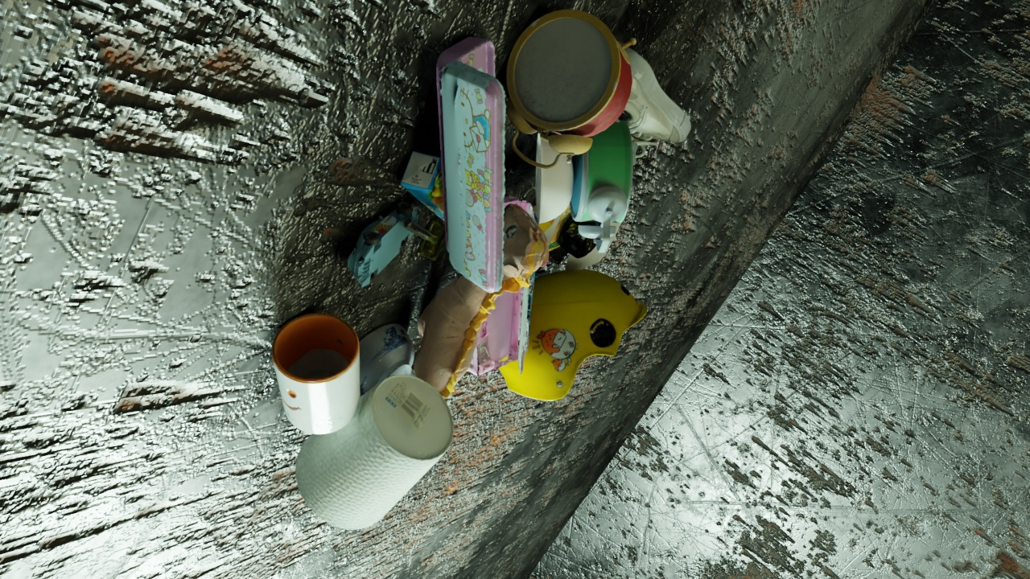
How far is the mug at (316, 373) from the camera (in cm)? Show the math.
Edge pixels: (316, 313), (316, 434)
Actual size ≈ 12.4 cm
Apparent size = 434 - 313 = 121 px
Focal length ≈ 740 px
Distance = focal length · actual size / apparent size = 740 · 12.4 / 121 = 75.8 cm
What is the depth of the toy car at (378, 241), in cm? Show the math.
Edge pixels: (416, 206), (352, 274)
Actual size ≈ 9.3 cm
Apparent size = √((416 - 352)² + (274 - 206)²) = 93 px
Distance = focal length · actual size / apparent size = 740 · 9.3 / 93 = 74.0 cm
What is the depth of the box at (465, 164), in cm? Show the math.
Edge pixels: (470, 37), (486, 292)
Actual size ≈ 23.9 cm
Apparent size = √((486 - 470)² + (292 - 37)²) = 256 px
Distance = focal length · actual size / apparent size = 740 · 23.9 / 256 = 69.1 cm
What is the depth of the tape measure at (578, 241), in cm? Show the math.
Edge pixels: (585, 222), (576, 258)
Actual size ≈ 5.1 cm
Apparent size = √((585 - 576)² + (258 - 222)²) = 37 px
Distance = focal length · actual size / apparent size = 740 · 5.1 / 37 = 102.0 cm
